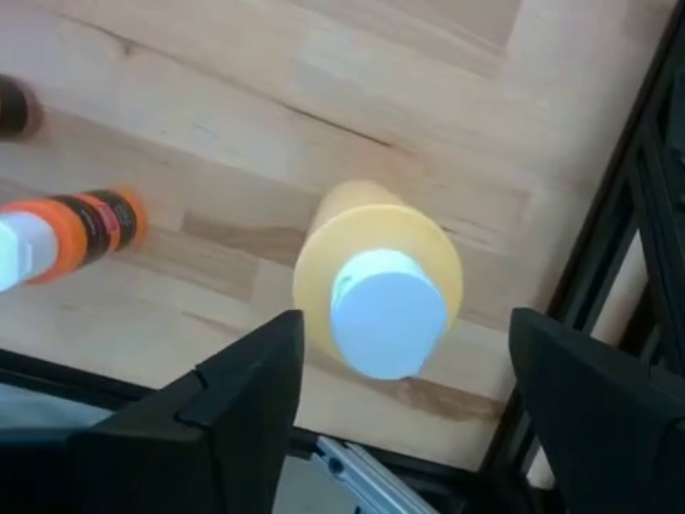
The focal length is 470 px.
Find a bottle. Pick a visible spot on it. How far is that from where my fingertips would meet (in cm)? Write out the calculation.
Where the fingertips would meet: pixel (418, 332), depth ~ 10.9 cm
Bottle: pixel (29, 243), depth ~ 16.1 cm
Ahead = object depth - fingertip depth = 16.1 - 10.9 = 5.2 cm
Right of the fingertips ~ -13.1 cm
Down from the fingertips ~ -2.2 cm
Total distance = sqrt(ahead**2 + right**2 + down**2) = sqrt(5.2**2 + (-13.1)**2 + (-2.2)**2) = 14.3 cm
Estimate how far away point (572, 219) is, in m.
0.275
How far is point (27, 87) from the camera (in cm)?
23.5
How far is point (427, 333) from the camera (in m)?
0.107
